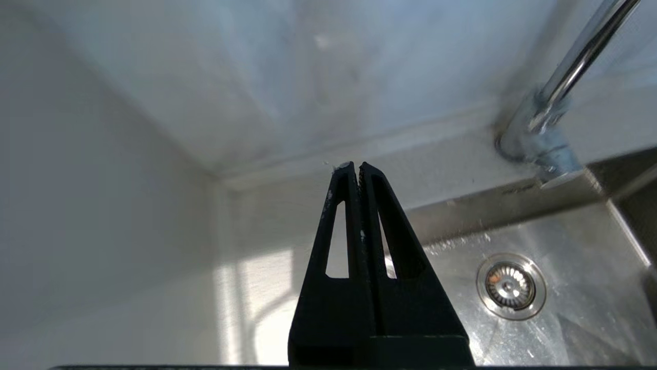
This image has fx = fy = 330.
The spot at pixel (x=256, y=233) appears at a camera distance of 44.6cm.
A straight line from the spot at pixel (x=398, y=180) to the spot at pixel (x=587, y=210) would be 38.8cm long.
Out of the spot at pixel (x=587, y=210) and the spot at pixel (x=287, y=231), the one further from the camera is the spot at pixel (x=587, y=210).
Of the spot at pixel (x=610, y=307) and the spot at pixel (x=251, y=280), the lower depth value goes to the spot at pixel (x=251, y=280).
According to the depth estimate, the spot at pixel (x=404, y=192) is 46.3cm from the camera.
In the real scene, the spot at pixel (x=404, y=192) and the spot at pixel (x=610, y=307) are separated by 41.2cm, point to point.
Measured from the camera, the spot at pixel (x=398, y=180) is 47.3cm away.
